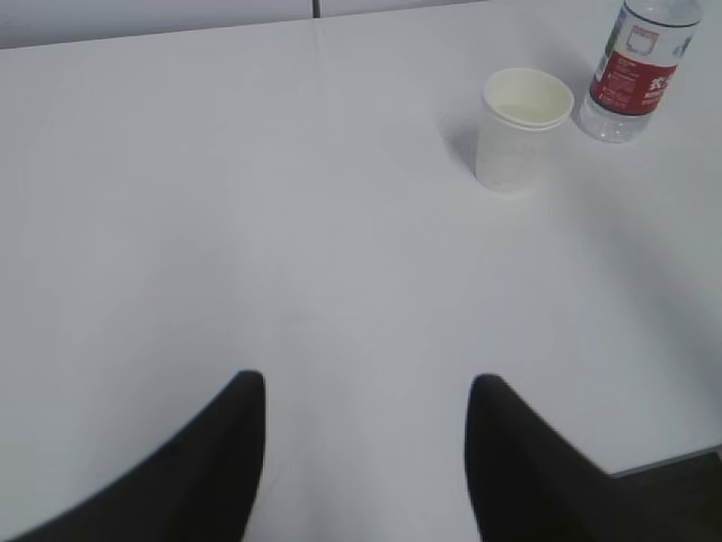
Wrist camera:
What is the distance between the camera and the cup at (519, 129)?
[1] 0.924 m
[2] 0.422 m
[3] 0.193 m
[2]
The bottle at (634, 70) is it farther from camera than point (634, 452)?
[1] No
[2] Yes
[2]
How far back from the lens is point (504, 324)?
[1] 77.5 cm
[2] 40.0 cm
[2]
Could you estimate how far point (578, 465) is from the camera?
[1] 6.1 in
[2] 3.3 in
[2]
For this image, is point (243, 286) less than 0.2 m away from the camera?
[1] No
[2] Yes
[1]
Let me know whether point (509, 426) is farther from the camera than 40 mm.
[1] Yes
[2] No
[1]
